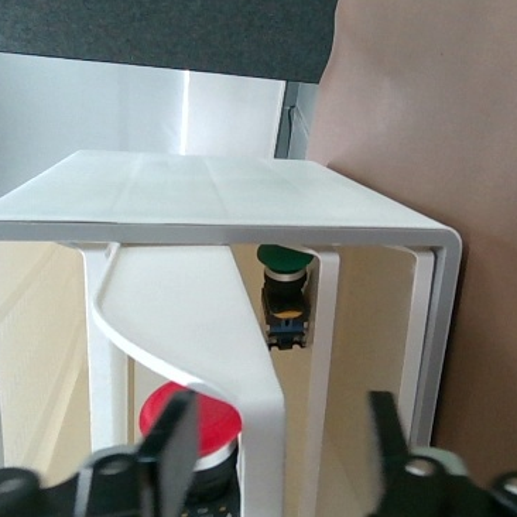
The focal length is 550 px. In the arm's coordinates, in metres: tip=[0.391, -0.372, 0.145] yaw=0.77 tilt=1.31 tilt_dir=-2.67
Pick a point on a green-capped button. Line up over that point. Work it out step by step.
Green-capped button: pixel (284, 262)
Going straight down, the gripper lands at: (279, 437)
Gap right in the picture ≈ -0.182 m
Gap up in the picture ≈ 0.080 m
Picture right, in the arm's axes = (cos(yaw), sin(yaw)) = (cos(0.77), sin(0.77)) = (0.718, 0.696)
Picture up, in the arm's axes = (-sin(yaw), cos(yaw)) = (-0.696, 0.718)
Move = gap right × picture right + gap up × picture up = -0.182 × (0.718, 0.696) + 0.080 × (-0.696, 0.718) = (-0.186, -0.069) m
New position = tip + move = (0.391, -0.372) + (-0.186, -0.069) = (0.205, -0.441) m
Distance to move = √((-0.186)² + (-0.069)²) = 0.198 m
Lined up before moving (within 0.02 m)? 0.198 ≥ 0.02, so no
